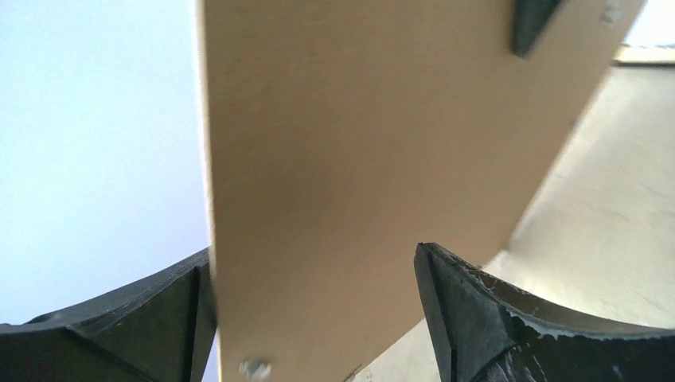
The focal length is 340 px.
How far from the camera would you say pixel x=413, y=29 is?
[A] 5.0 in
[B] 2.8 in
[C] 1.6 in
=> A
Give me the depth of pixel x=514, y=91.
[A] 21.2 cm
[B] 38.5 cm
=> A
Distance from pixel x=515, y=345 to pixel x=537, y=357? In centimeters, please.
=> 0.8 cm
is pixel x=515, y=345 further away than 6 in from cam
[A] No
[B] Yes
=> A
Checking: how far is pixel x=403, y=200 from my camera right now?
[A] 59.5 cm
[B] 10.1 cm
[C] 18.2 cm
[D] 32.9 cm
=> C
